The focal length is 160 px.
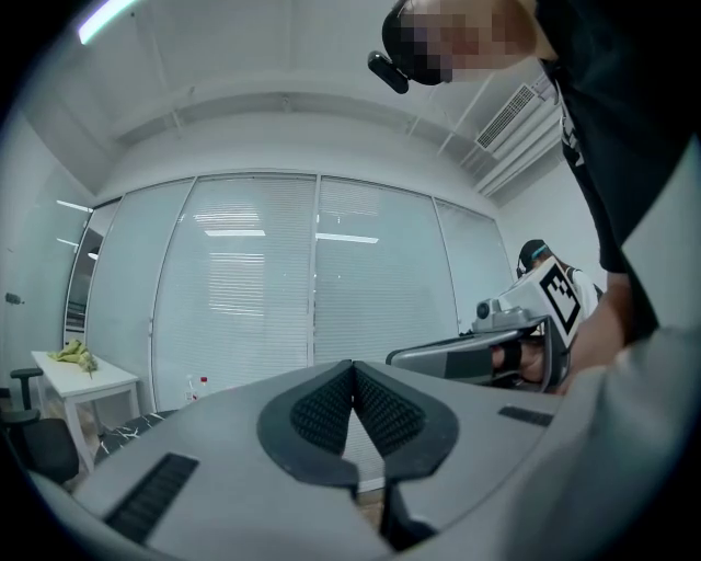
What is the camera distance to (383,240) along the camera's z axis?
119.5 cm

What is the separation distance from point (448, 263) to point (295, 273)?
1208 mm

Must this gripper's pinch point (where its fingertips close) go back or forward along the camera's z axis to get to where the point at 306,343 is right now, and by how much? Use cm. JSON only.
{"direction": "forward", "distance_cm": 79.7}

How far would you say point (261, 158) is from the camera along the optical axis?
116.4cm

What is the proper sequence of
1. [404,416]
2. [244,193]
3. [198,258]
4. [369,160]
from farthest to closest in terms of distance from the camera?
1. [369,160]
2. [244,193]
3. [198,258]
4. [404,416]

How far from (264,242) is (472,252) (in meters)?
1.803

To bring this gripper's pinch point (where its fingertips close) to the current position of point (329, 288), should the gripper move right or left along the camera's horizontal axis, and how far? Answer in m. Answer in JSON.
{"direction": "left", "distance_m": 0.139}

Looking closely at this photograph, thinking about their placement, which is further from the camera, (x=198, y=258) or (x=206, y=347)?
(x=198, y=258)

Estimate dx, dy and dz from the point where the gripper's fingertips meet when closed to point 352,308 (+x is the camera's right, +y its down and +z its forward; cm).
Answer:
(0.3, 12.3, 90.4)

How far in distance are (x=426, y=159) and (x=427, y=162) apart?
0.070m

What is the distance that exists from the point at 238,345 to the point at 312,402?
40.76 inches

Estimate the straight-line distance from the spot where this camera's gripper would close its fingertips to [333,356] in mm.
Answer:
900

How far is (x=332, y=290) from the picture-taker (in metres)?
1.018

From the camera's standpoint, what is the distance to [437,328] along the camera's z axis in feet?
3.598

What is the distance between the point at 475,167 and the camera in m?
1.808

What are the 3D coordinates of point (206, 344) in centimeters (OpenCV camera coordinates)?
(-86.1, 38.7, 76.8)

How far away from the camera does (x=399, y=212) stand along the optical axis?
1.309 m

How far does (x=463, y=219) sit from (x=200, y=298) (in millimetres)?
2365

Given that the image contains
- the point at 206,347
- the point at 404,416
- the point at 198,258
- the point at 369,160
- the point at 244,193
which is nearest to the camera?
the point at 404,416

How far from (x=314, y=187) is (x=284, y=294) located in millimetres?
872

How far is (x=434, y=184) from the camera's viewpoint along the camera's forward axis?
153.8 centimetres

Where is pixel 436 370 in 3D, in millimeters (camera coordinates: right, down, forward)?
(62, 66, 103)

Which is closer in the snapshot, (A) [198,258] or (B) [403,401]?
(B) [403,401]

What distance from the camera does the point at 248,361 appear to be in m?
0.810

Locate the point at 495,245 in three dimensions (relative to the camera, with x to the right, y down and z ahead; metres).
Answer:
(1.675, -0.394, 1.527)

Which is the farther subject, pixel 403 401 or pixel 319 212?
pixel 319 212

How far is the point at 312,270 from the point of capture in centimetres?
102.6
